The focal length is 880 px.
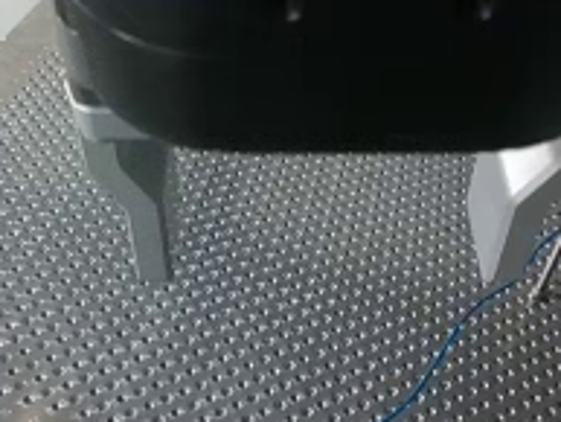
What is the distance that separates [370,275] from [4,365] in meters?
0.316

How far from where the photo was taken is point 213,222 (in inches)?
31.16

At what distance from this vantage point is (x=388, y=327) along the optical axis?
0.721m

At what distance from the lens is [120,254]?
74.0 cm

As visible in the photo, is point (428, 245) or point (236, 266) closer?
point (236, 266)

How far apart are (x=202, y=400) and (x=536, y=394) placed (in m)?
0.262

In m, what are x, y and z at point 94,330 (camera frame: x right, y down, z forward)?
(-0.142, 0.091, 0.669)

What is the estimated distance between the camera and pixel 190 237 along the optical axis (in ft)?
2.532

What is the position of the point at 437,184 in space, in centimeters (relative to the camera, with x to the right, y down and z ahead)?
(15.8, -2.6, 89.6)

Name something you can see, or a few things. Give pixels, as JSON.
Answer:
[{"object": "cable", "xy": [390, 417]}]

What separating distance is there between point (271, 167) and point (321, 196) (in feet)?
0.200

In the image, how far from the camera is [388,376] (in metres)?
0.679

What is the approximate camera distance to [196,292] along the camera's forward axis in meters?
0.719

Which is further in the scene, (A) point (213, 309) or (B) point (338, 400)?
(A) point (213, 309)

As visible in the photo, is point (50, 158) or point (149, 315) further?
point (50, 158)

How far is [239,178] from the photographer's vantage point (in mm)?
849

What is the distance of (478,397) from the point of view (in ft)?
2.221

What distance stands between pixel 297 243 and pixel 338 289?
0.212 feet
